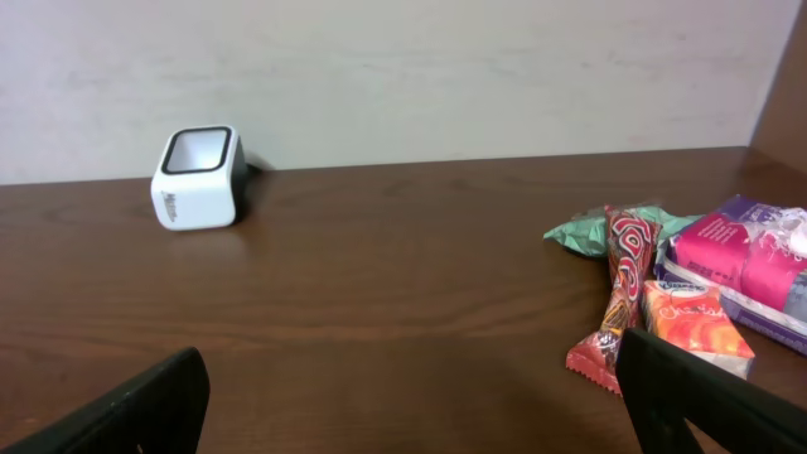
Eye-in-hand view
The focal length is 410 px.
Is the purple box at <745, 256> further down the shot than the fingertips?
No.
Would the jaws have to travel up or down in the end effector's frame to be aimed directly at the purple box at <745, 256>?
To aim directly at the purple box at <745, 256>, the end effector must shift, in its own frame, down.
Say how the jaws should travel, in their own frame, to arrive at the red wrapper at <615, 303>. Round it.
The hand-frame displacement from the fingertips to the red wrapper at <615, 303> is 16 cm right, 11 cm down and 18 cm forward.
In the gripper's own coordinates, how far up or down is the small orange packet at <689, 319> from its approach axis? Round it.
Shift 11 cm down.
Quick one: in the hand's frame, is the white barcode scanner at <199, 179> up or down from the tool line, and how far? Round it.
Move 6 cm down.
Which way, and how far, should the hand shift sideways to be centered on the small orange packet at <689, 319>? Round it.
Maybe 20 cm right.
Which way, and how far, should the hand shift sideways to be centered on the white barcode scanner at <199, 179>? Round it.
Maybe 21 cm left.
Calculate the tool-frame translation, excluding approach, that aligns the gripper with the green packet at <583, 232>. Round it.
The gripper should go 17 cm right and 10 cm down.
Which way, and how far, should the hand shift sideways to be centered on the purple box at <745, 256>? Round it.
Maybe 26 cm right.
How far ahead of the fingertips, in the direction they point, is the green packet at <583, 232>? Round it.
Something like 28 cm.
